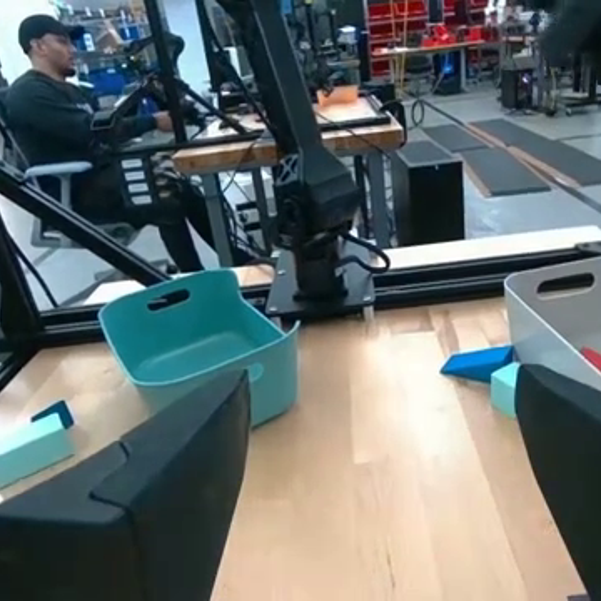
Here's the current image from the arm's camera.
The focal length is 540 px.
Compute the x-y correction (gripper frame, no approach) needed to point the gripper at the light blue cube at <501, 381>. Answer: Aligning the claw with the light blue cube at <501, 381> in the end effector's frame takes 11.8cm right and 16.2cm down.
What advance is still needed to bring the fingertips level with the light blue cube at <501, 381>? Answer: Along where the gripper points, the separation between its tips and the light blue cube at <501, 381> is 28.8cm.
